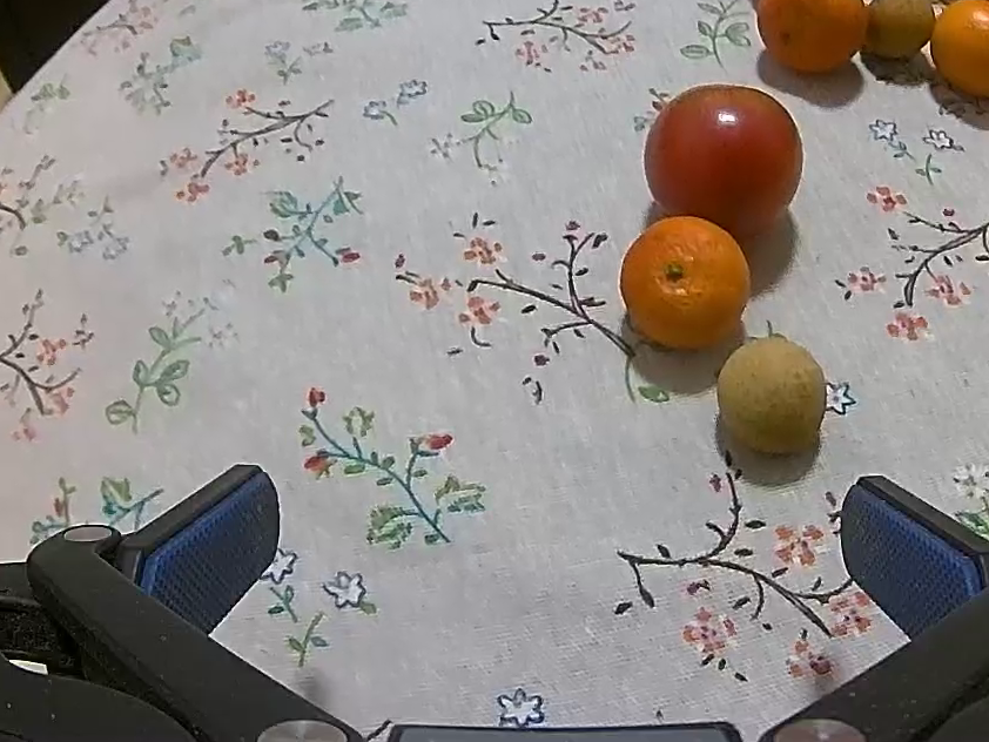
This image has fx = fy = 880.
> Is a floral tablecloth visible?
yes
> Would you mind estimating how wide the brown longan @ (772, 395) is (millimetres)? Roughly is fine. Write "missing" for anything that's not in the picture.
25
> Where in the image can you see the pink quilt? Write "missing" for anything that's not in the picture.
missing
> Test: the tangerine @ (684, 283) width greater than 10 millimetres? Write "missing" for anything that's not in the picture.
yes
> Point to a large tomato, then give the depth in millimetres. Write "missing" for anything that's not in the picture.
(722, 160), 213 millimetres
